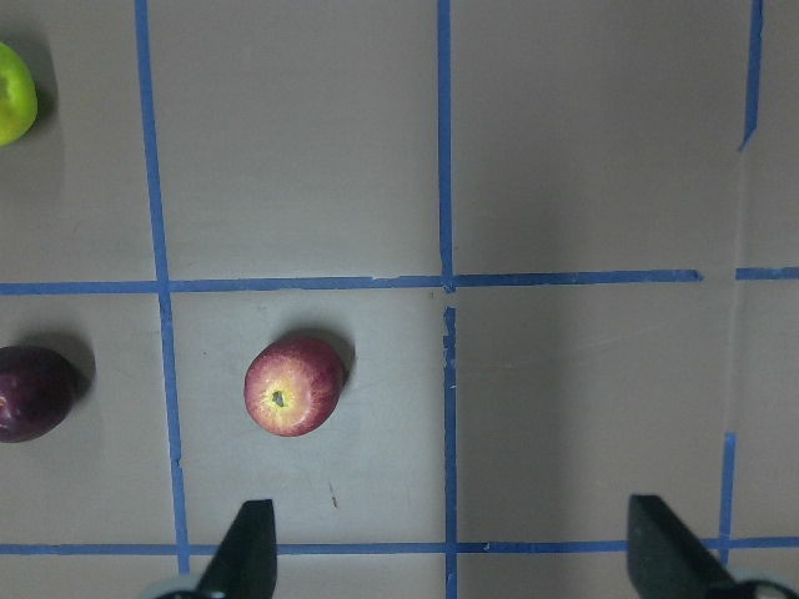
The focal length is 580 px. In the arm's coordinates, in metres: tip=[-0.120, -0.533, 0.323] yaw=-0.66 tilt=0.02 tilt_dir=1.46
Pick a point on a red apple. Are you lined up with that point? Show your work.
Red apple: pixel (294, 387)
Going straight down, the gripper lands at: (425, 333)
Gap right in the image ≈ -0.100 m
Gap up in the image ≈ -0.029 m
Image right, in the arm's axes = (cos(yaw), sin(yaw)) = (cos(-0.66), sin(-0.66)) = (0.790, -0.613)
Image up, in the arm's axes = (-sin(yaw), cos(yaw)) = (0.613, 0.790)
Move = gap right × image right + gap up × image up = -0.100 × (0.790, -0.613) + (-0.029) × (0.613, 0.790) = (-0.097, 0.038) m
Target = tip + move = (-0.120, -0.533) + (-0.097, 0.038) = (-0.217, -0.495) m
Distance to move = √((-0.097)² + 0.038²) = 0.104 m
Lined up (within 0.02 m)? 0.104 ≥ 0.02, so no
